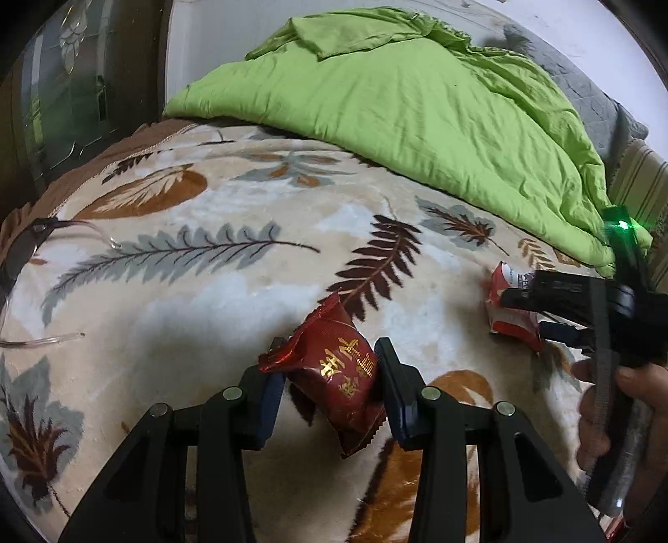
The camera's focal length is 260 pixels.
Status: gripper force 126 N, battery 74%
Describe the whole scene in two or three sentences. A bed or similar soft surface is covered with a cream blanket printed with brown and grey leaves, with a bright green quilt bunched up towards the back. A black gripper is positioned around a shiny dark red packet in the foreground. On the right, a hand holds another black gripper device with a green light, next to a red-and-white packet.
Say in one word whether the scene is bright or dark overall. Bright
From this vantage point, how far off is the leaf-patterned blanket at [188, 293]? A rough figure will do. Roughly 0.15 metres.
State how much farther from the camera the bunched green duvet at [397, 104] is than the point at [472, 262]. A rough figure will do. Roughly 0.10 metres.
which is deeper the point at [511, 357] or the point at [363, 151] The point at [363, 151].
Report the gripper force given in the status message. 126 N
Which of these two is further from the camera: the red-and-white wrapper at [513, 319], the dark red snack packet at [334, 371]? The red-and-white wrapper.
